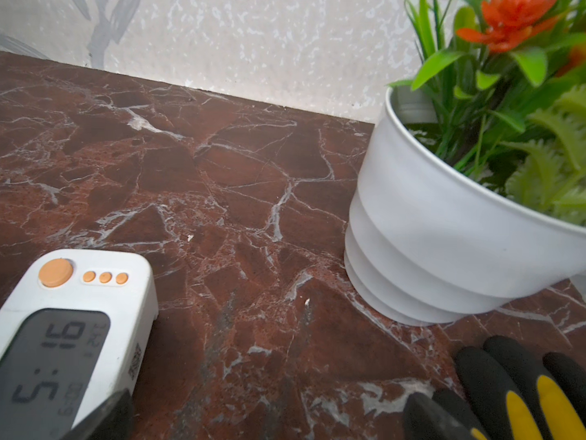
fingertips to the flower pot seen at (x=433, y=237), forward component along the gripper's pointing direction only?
The flower pot seen at (x=433, y=237) is 5.4 cm ahead.

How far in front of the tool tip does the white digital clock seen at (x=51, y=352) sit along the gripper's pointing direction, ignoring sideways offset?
Something like 2.8 cm.

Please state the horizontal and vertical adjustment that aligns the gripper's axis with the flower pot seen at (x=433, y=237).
The move is 7.7 cm to the right and 3.4 cm up.

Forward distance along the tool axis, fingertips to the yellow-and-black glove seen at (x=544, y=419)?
Around 3.2 cm forward.

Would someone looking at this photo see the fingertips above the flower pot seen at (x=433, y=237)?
No.

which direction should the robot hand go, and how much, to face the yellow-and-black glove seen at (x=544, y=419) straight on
You'd go 14.9 cm to the right and 5.6 cm down.

